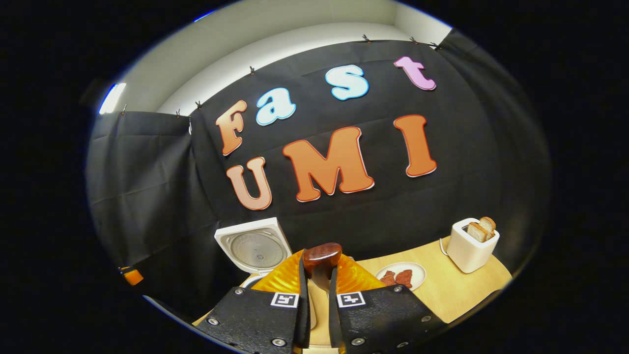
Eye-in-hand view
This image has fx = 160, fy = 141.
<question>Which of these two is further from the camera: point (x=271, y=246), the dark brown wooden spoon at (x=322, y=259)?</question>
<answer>point (x=271, y=246)</answer>
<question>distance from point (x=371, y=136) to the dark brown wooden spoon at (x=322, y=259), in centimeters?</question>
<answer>65 centimeters</answer>
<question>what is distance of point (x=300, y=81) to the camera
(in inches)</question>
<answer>26 inches</answer>
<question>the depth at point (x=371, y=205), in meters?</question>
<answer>0.69 meters</answer>
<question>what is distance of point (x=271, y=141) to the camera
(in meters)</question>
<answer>0.75 meters</answer>
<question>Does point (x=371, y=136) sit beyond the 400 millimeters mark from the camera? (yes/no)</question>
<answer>yes</answer>
